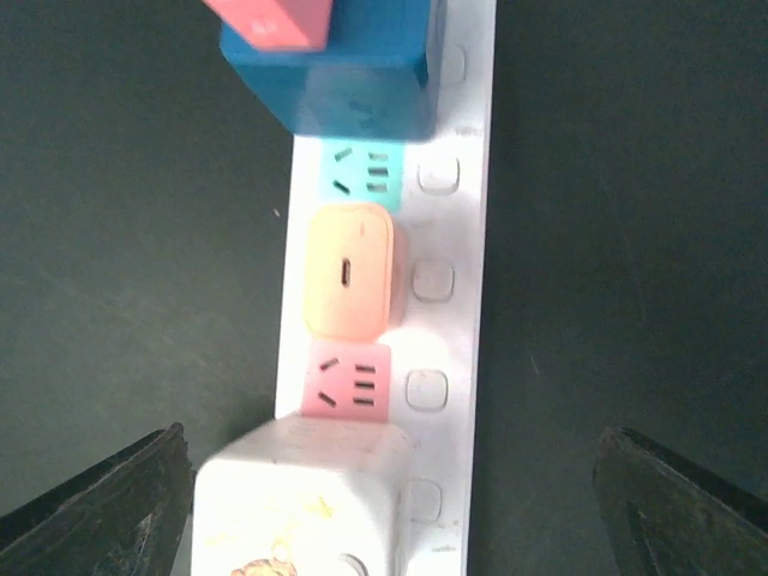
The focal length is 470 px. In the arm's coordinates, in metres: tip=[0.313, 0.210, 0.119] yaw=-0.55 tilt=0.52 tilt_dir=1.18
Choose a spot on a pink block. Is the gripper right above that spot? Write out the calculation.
Pink block: pixel (273, 24)
Spot straight below the gripper: (412, 389)
Gap right in the picture: about -0.028 m
Gap up in the picture: about 0.097 m
Picture right, in the arm's axes = (cos(yaw), sin(yaw)) = (cos(-0.55), sin(-0.55)) = (0.853, -0.523)
Picture up, in the arm's axes = (-sin(yaw), cos(yaw)) = (0.523, 0.853)
Move = gap right * picture right + gap up * picture up = -0.028 * (0.853, -0.523) + 0.097 * (0.523, 0.853) = (0.027, 0.097) m
New position = tip + move = (0.313, 0.210) + (0.027, 0.097) = (0.340, 0.307) m
Distance to move = sqrt(0.027^2 + 0.097^2) = 0.101 m
Lined up (within 0.02 m)? 0.101 >= 0.02, so no
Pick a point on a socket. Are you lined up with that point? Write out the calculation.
Socket: pixel (348, 377)
Spot straight below the gripper: (412, 389)
Gap right in the picture: about -0.024 m
Gap up in the picture: about 0.005 m
Picture right, in the arm's axes = (cos(yaw), sin(yaw)) = (cos(-0.55), sin(-0.55)) = (0.853, -0.523)
Picture up, in the arm's axes = (-sin(yaw), cos(yaw)) = (0.523, 0.853)
Move = gap right * picture right + gap up * picture up = -0.024 * (0.853, -0.523) + 0.005 * (0.523, 0.853) = (-0.018, 0.017) m
New position = tip + move = (0.313, 0.210) + (-0.018, 0.017) = (0.295, 0.227) m
Distance to move = sqrt((-0.018)^2 + 0.017^2) = 0.025 m
Lined up (within 0.02 m)? 0.025 >= 0.02, so no
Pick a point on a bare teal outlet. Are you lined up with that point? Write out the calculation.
Bare teal outlet: pixel (361, 171)
Spot straight below the gripper: (412, 389)
Gap right in the picture: about -0.019 m
Gap up in the picture: about 0.086 m
Picture right, in the arm's axes = (cos(yaw), sin(yaw)) = (cos(-0.55), sin(-0.55)) = (0.853, -0.523)
Picture up, in the arm's axes = (-sin(yaw), cos(yaw)) = (0.523, 0.853)
Move = gap right * picture right + gap up * picture up = -0.019 * (0.853, -0.523) + 0.086 * (0.523, 0.853) = (0.029, 0.083) m
New position = tip + move = (0.313, 0.210) + (0.029, 0.083) = (0.342, 0.293) m
Distance to move = sqrt(0.029^2 + 0.083^2) = 0.088 m
Lined up (within 0.02 m)? 0.088 >= 0.02, so no
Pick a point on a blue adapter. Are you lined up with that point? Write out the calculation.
Blue adapter: pixel (369, 89)
Spot straight below the gripper: (412, 389)
Gap right in the picture: about -0.010 m
Gap up in the picture: about 0.096 m
Picture right, in the arm's axes = (cos(yaw), sin(yaw)) = (cos(-0.55), sin(-0.55)) = (0.853, -0.523)
Picture up, in the arm's axes = (-sin(yaw), cos(yaw)) = (0.523, 0.853)
Move = gap right * picture right + gap up * picture up = -0.010 * (0.853, -0.523) + 0.096 * (0.523, 0.853) = (0.042, 0.087) m
New position = tip + move = (0.313, 0.210) + (0.042, 0.087) = (0.355, 0.297) m
Distance to move = sqrt(0.042^2 + 0.087^2) = 0.097 m
Lined up (within 0.02 m)? 0.097 >= 0.02, so no
